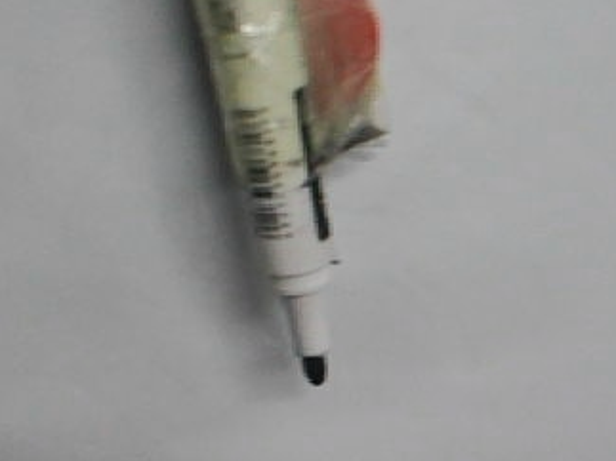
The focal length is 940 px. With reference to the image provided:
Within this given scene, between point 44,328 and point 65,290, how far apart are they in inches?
0.40

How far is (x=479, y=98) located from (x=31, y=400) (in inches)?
4.51

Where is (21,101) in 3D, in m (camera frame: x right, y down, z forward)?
(-0.054, -0.024, 0.181)

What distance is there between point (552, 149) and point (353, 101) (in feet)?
0.15

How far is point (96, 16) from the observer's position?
17.6cm

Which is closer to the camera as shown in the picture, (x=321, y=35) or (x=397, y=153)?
(x=321, y=35)

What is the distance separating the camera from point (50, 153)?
0.18 meters

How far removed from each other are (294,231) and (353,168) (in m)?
0.03

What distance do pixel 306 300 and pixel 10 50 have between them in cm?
7.2

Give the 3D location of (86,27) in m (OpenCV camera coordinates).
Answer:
(-0.041, -0.038, 0.177)

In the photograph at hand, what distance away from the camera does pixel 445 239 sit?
0.649 ft

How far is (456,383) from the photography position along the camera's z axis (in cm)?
21.1

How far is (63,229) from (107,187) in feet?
0.04

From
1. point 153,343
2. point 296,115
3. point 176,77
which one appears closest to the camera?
point 296,115

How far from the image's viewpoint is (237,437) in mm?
212

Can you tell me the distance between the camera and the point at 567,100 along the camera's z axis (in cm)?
18.9

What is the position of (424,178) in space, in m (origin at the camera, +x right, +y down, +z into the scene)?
(0.024, -0.011, 0.193)

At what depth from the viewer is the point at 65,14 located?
0.18 m

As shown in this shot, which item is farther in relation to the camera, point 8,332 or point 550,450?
point 550,450

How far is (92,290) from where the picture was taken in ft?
0.64

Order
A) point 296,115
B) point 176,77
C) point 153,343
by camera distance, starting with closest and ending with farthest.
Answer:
point 296,115
point 176,77
point 153,343

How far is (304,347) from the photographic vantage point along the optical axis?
7.01 inches

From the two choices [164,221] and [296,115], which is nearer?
[296,115]
